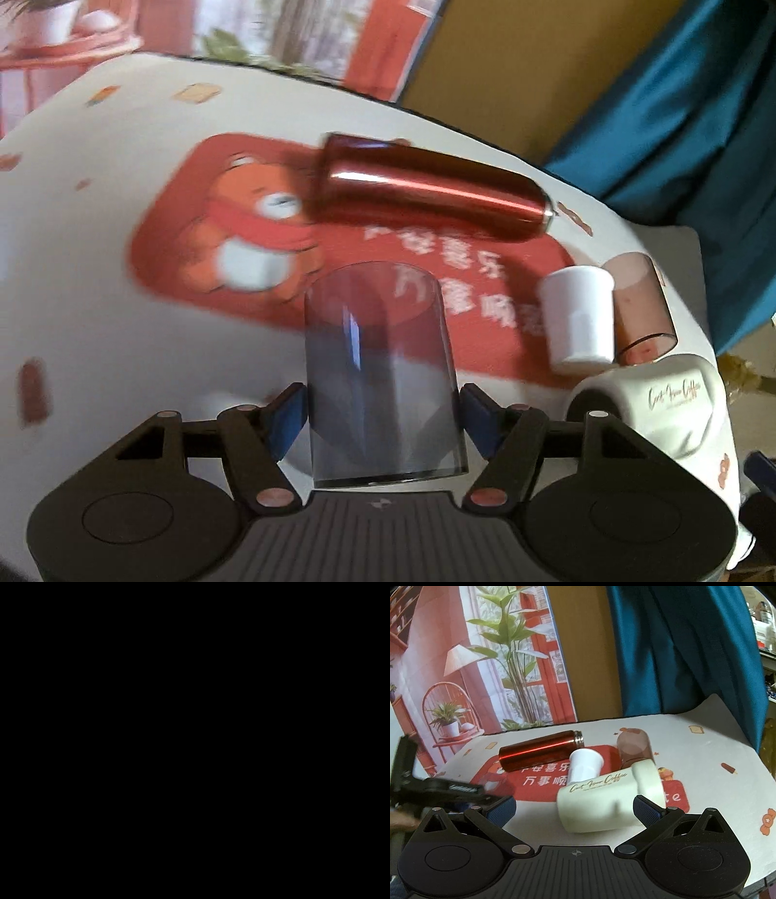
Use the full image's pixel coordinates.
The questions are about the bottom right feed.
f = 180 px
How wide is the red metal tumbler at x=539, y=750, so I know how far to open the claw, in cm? 6.4 cm.
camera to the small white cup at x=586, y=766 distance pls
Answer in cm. 30.6 cm.
